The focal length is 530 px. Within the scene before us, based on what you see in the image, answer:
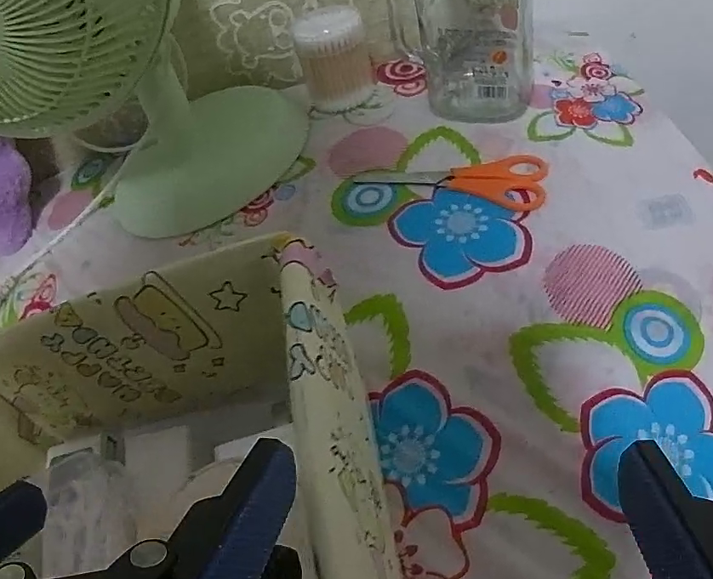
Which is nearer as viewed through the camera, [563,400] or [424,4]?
[563,400]

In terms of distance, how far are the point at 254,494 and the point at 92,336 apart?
144 mm

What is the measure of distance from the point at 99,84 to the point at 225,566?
266mm

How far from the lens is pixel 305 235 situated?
1.079 feet

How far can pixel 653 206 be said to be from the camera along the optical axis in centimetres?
27.7

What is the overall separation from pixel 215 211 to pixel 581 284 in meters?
0.248

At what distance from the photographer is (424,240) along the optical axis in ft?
0.989

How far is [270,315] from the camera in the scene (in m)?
0.208

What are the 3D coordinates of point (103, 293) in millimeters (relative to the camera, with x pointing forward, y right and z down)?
(193, -102, 1)

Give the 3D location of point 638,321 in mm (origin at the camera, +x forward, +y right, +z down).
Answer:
(234, 139, 16)

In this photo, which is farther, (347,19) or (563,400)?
(347,19)

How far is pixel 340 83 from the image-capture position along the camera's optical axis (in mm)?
396

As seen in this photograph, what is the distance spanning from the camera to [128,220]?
1.266 ft

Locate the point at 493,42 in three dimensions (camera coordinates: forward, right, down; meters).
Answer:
(0.306, 0.083, -0.163)

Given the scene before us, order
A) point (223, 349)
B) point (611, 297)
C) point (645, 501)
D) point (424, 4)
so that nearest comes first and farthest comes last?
point (645, 501), point (223, 349), point (611, 297), point (424, 4)

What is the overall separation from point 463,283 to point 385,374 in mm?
66

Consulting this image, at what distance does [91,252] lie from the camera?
1.266 feet

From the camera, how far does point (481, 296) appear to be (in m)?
0.267

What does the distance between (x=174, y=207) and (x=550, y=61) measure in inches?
12.96

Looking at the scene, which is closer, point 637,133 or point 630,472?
point 630,472

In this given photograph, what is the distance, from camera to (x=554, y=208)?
0.293 m

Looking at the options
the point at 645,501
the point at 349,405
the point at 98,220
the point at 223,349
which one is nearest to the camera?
the point at 645,501

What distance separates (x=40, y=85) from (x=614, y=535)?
0.349 meters
